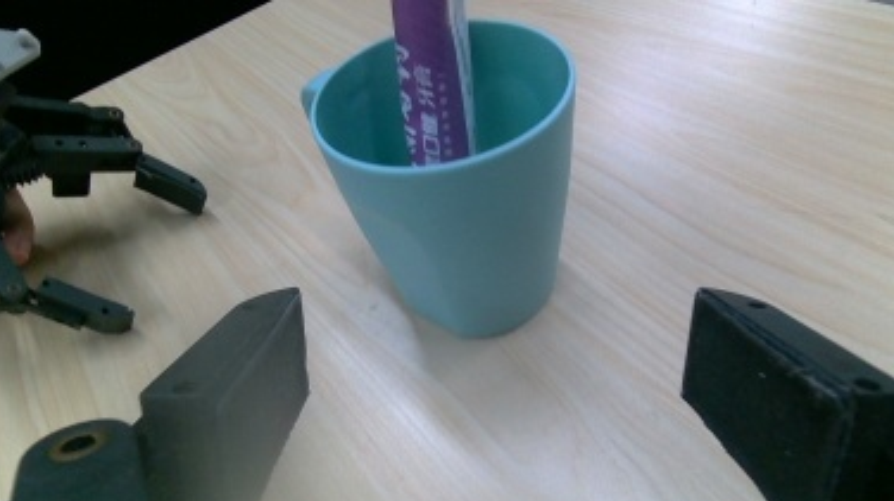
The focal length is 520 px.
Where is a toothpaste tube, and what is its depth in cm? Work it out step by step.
Location: (450, 110)
Edges: (400, 83), (469, 78)
Apparent size = √((469 - 400)² + (83 - 78)²) = 69 px
Physical size ≈ 2.4 cm
Depth = focal length · physical size / apparent size = 520 · 2.4 / 69 = 18.1 cm
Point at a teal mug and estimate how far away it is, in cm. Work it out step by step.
Location: (460, 219)
Edges: (359, 226), (572, 125)
Apparent size = √((572 - 359)² + (226 - 125)²) = 236 px
Physical size ≈ 7.6 cm
Depth = focal length · physical size / apparent size = 520 · 7.6 / 236 = 16.7 cm
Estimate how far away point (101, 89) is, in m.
0.450
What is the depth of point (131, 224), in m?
0.320
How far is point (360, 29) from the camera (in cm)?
43.0
